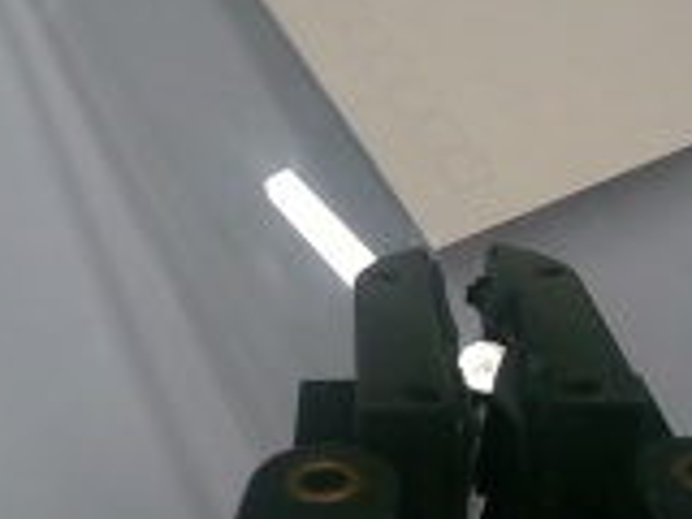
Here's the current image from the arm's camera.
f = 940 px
Question: Where along the depth axis is the spot at (192, 140), counting from the camera? (Unit: centimetres) Leave out the unit.
Answer: 20.4

Question: What distance is the spot at (603, 58) from the camera at? (Unit: centimetres) Leave out the unit.
Answer: 22.0

Question: How far back from the lens is the spot at (387, 23)? (Unit: centimetres) Leave out the unit.
Answer: 22.3

Question: Depth to the spot at (192, 28), please. (Unit: centimetres) Leave out the unit.
Answer: 22.1

Question: Can you tell how far the spot at (586, 28) is from the camera? (Unit: centimetres) Leave out the unit.
Answer: 22.5

Question: Give me the range from the camera to the spot at (15, 482). (Unit: centimetres) Leave out the unit.
Answer: 16.3

Question: Is the spot at (270, 270) nearer than 10 centimeters to the camera or not?
Answer: No.

